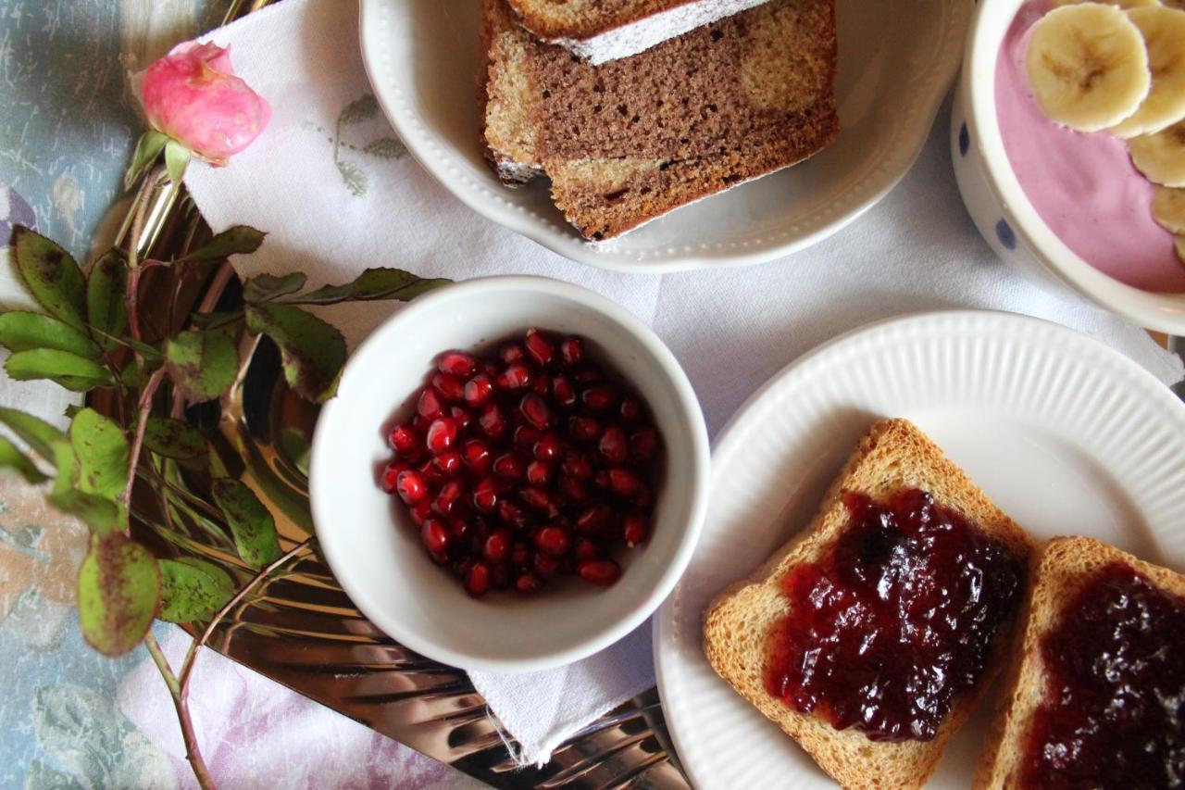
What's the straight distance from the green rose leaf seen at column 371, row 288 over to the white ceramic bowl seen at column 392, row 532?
Roughly 6.7 centimeters.

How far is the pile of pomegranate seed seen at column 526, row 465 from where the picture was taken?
Roughly 37.2 centimeters.

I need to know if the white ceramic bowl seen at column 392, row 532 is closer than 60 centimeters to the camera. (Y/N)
Y.

